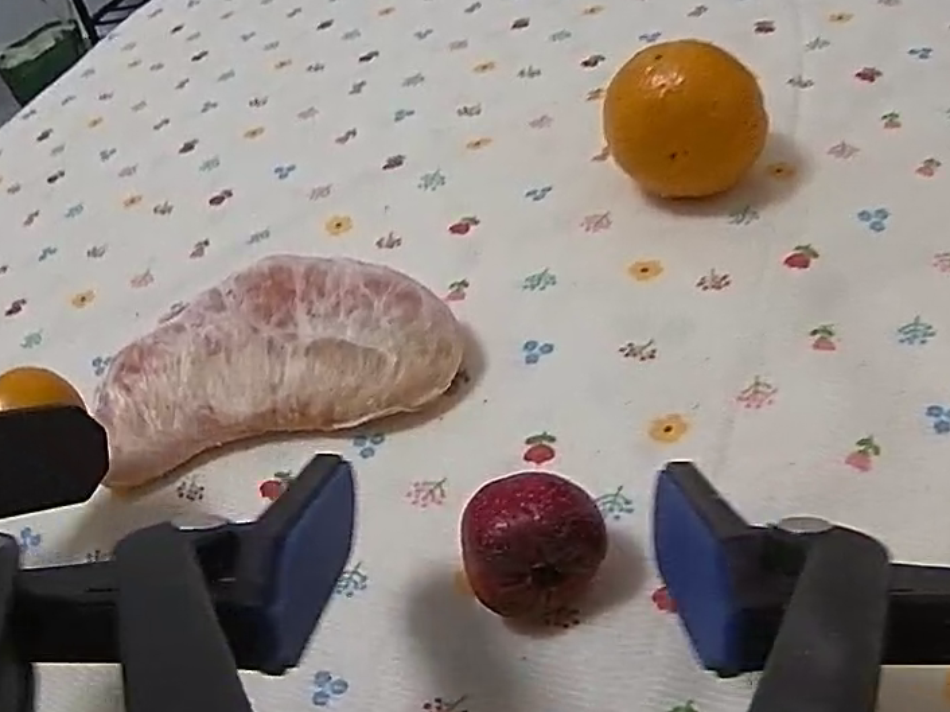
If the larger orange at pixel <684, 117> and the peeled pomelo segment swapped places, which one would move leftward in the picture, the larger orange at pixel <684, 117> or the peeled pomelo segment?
the larger orange
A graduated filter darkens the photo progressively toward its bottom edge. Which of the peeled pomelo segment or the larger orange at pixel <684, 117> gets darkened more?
the peeled pomelo segment
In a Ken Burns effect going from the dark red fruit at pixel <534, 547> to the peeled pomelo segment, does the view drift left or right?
left
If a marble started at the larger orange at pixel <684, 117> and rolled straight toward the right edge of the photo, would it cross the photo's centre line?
no
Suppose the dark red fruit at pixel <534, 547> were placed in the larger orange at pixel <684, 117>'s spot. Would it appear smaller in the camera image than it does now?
yes
